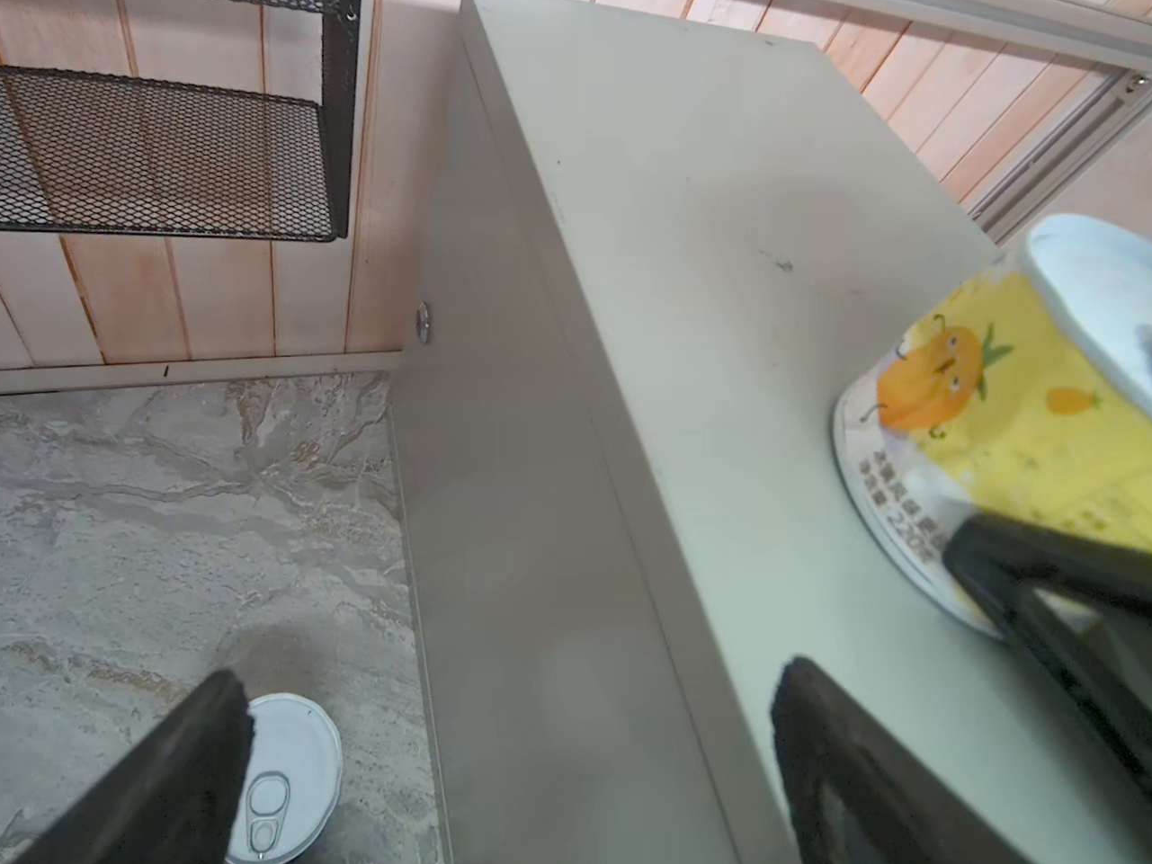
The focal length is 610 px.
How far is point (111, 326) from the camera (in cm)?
49.8
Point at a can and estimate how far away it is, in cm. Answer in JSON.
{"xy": [1094, 400], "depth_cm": 11.2}
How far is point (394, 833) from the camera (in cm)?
37.3
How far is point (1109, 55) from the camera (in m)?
0.518
